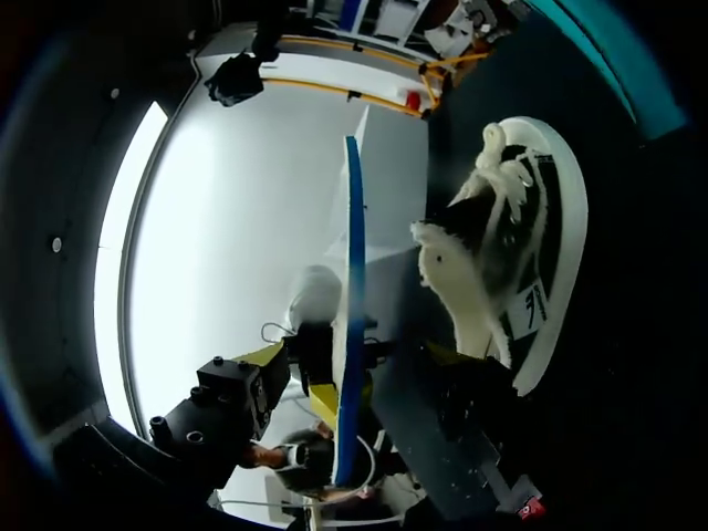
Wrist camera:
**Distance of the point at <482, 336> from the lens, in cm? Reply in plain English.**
The camera sees the point at <482, 336> at a depth of 18.0 cm.

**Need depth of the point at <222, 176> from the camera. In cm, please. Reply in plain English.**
The point at <222, 176> sits 150.2 cm from the camera.

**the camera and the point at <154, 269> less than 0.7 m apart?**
No.

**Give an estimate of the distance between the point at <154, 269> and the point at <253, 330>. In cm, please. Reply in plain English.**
Taking depth into account, the point at <154, 269> and the point at <253, 330> are 99.6 cm apart.

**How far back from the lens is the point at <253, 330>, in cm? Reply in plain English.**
Looking through the camera, the point at <253, 330> is about 148.0 cm away.

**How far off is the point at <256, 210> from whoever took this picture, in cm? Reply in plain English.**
From where the picture was taken, the point at <256, 210> is about 153.9 cm away.

